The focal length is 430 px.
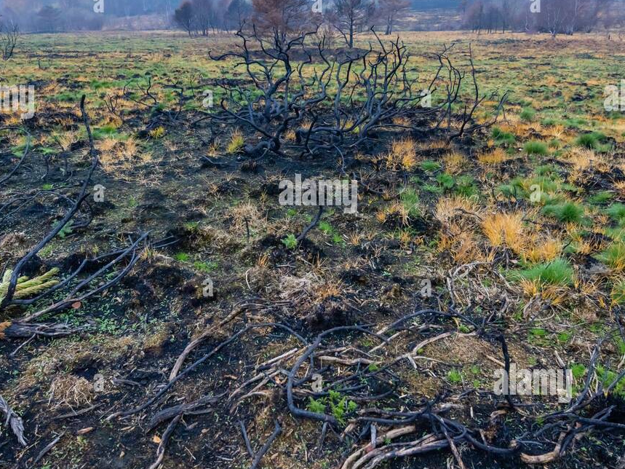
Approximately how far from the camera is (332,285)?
4.06 meters

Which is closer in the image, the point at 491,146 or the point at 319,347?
the point at 319,347

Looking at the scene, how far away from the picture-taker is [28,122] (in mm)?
10490

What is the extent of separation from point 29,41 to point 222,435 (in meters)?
62.7

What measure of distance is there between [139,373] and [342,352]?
1506mm

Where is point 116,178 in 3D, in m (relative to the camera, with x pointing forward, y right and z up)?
(7.16, -3.29, 0.95)

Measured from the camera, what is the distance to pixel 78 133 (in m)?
9.75

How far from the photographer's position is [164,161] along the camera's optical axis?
8064 millimetres

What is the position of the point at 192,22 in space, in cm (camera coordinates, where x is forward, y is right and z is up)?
(6206, -1754, 3113)

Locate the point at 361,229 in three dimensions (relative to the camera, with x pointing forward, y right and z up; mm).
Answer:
(5433, 637, 66)

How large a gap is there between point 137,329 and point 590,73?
28.2 m

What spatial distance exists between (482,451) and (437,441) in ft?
0.87

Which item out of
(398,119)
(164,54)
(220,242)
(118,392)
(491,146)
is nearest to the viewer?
(118,392)

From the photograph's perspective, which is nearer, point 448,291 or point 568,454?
point 568,454

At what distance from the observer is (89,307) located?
388 centimetres

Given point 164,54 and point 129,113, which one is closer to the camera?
point 129,113

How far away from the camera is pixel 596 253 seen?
478 cm

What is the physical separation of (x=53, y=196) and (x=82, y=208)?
0.85 meters

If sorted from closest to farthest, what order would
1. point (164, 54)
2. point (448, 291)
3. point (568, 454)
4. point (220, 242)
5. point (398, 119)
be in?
point (568, 454) < point (448, 291) < point (220, 242) < point (398, 119) < point (164, 54)

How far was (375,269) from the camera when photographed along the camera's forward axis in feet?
14.9

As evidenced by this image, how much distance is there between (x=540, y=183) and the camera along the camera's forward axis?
6809 mm

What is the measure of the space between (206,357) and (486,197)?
4919 millimetres

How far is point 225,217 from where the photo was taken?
5.72 metres
